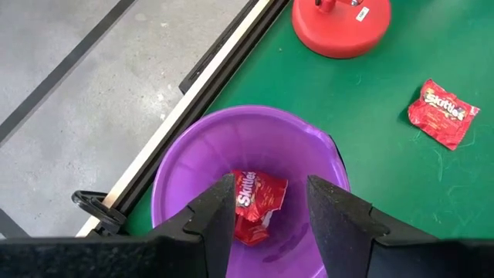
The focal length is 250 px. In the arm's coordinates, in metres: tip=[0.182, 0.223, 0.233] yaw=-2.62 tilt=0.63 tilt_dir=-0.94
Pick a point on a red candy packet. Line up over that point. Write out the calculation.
Red candy packet: at (259, 188)
Going straight down, the gripper lands at: (271, 202)
Offset right in the picture ≈ -0.013 m
Offset up in the picture ≈ 0.017 m
Picture right, in the arm's axes = (cos(yaw), sin(yaw)) = (cos(-2.62), sin(-2.62)) = (-0.867, -0.498)
Picture up, in the arm's axes = (-sin(yaw), cos(yaw)) = (0.498, -0.867)
Move = offset right × picture right + offset up × picture up = -0.013 × (-0.867, -0.498) + 0.017 × (0.498, -0.867) = (0.020, -0.008) m
Target = tip + move = (0.182, 0.223) + (0.020, -0.008) = (0.202, 0.215) m
Length of the move = √(0.020² + (-0.008)²) = 0.022 m
Lined up already (within 0.02 m)? 0.022 ≥ 0.02, so no
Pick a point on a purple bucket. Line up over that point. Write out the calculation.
Purple bucket: at (251, 137)
Going straight down, the gripper lands at: (271, 202)
Offset right in the picture ≈ -0.020 m
Offset up in the picture ≈ 0.066 m
Picture right, in the arm's axes = (cos(yaw), sin(yaw)) = (cos(-2.62), sin(-2.62)) = (-0.867, -0.498)
Picture up, in the arm's axes = (-sin(yaw), cos(yaw)) = (0.498, -0.867)
Move = offset right × picture right + offset up × picture up = -0.020 × (-0.867, -0.498) + 0.066 × (0.498, -0.867) = (0.050, -0.047) m
Target = tip + move = (0.182, 0.223) + (0.050, -0.047) = (0.232, 0.176) m
Length of the move = √(0.050² + (-0.047)²) = 0.069 m
Lined up already (within 0.02 m)? 0.069 ≥ 0.02, so no
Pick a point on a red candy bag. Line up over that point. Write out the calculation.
Red candy bag: at (441, 114)
Going straight down, the gripper lands at: (271, 202)
Offset right in the picture ≈ 0.242 m
Offset up in the picture ≈ 0.119 m
Picture right, in the arm's axes = (cos(yaw), sin(yaw)) = (cos(-2.62), sin(-2.62)) = (-0.867, -0.498)
Picture up, in the arm's axes = (-sin(yaw), cos(yaw)) = (0.498, -0.867)
Move = offset right × picture right + offset up × picture up = 0.242 × (-0.867, -0.498) + 0.119 × (0.498, -0.867) = (-0.151, -0.224) m
Target = tip + move = (0.182, 0.223) + (-0.151, -0.224) = (0.031, -0.001) m
Length of the move = √((-0.151)² + (-0.224)²) = 0.270 m
Lined up already (within 0.02 m)? 0.270 ≥ 0.02, so no
